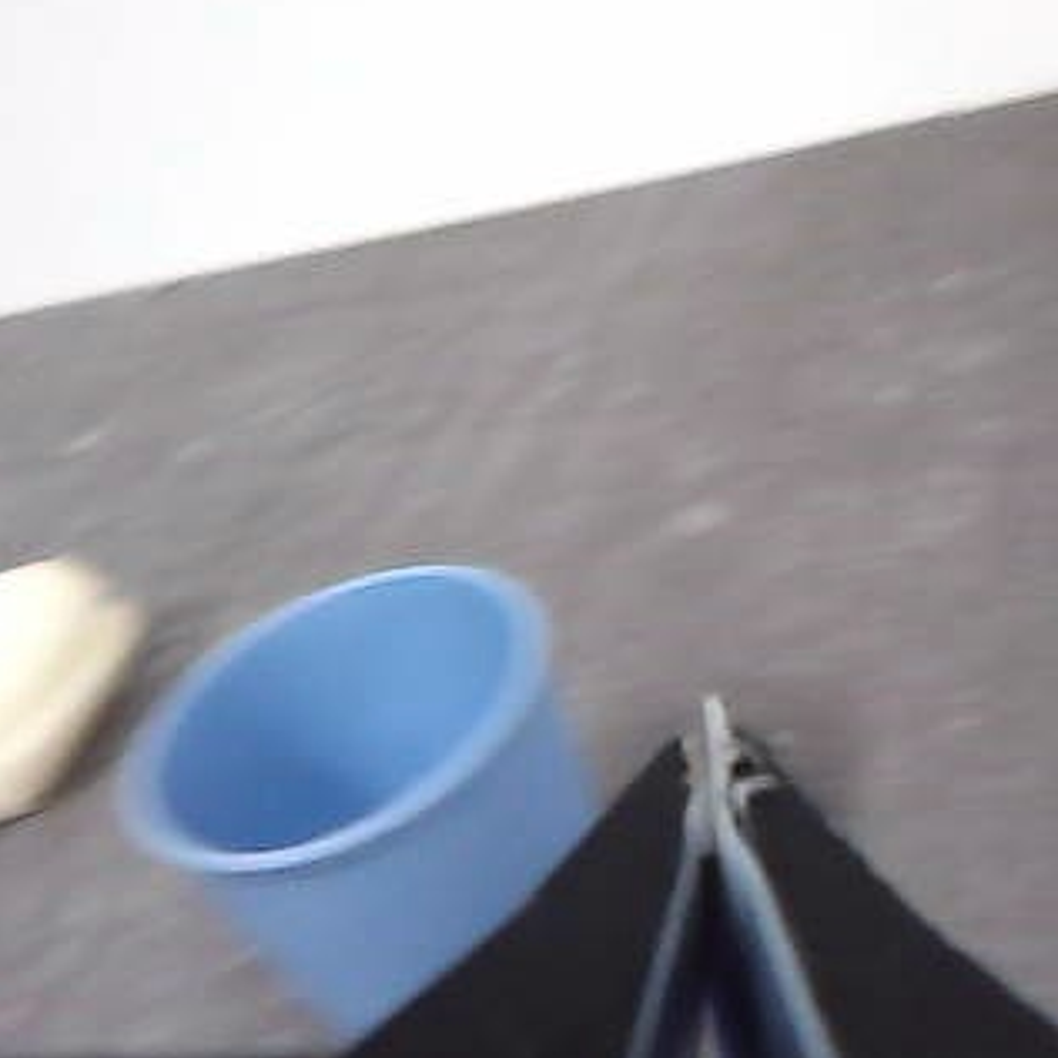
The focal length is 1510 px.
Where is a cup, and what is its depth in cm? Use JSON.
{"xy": [359, 771], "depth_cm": 33.6}
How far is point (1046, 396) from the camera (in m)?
0.50
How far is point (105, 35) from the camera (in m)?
0.79
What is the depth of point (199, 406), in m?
0.72
